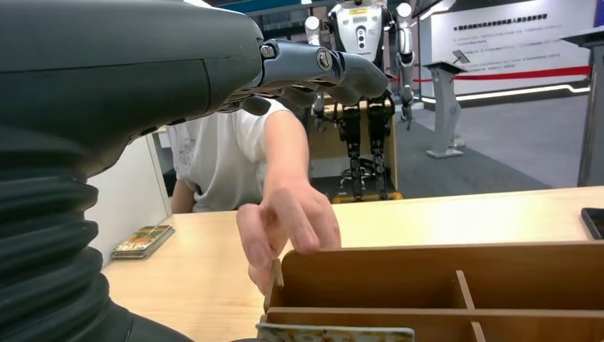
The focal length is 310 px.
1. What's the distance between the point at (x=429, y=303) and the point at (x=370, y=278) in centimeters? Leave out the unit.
3.4
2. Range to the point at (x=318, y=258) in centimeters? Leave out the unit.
17.0
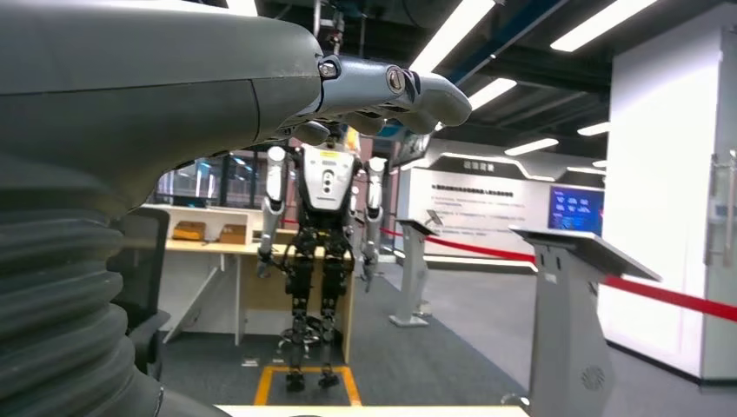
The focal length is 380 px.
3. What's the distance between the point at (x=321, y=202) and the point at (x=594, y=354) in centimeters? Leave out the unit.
137.5
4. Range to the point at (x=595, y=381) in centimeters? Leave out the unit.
128.6
